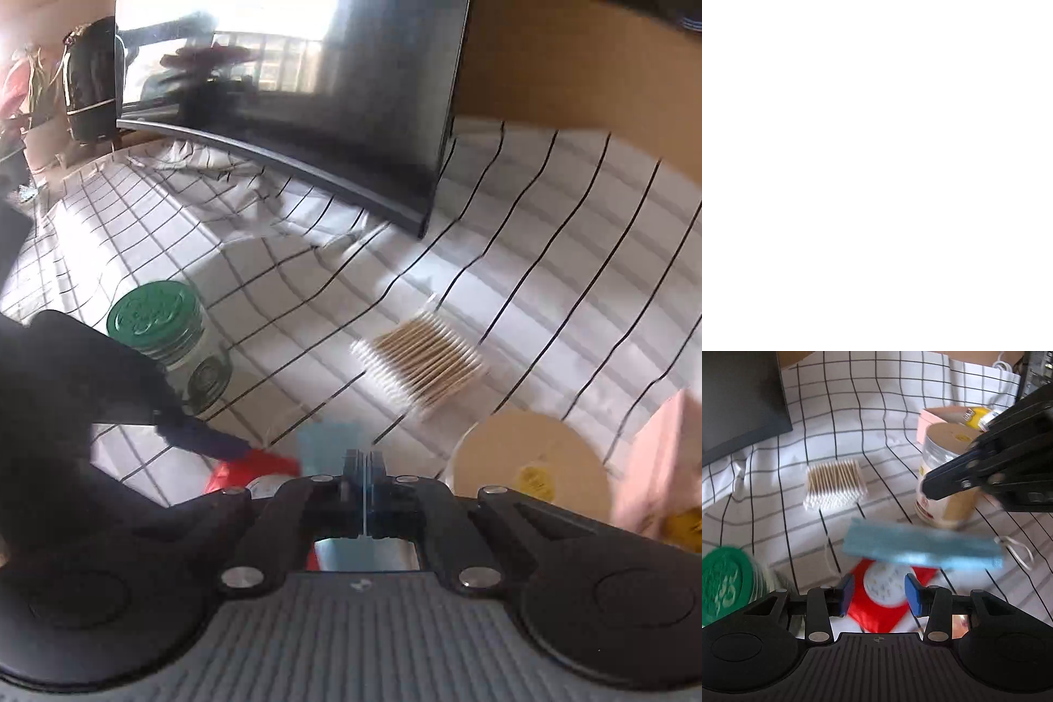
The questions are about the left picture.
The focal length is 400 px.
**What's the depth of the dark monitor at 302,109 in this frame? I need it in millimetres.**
The dark monitor at 302,109 sits about 310 mm away.

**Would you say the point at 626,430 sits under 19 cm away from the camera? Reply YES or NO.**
NO

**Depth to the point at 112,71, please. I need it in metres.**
About 0.557 m.

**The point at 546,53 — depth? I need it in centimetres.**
It's roughly 24.3 cm from the lens.

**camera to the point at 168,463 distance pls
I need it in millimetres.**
The depth is 251 mm.

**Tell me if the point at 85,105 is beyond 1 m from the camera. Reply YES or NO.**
NO

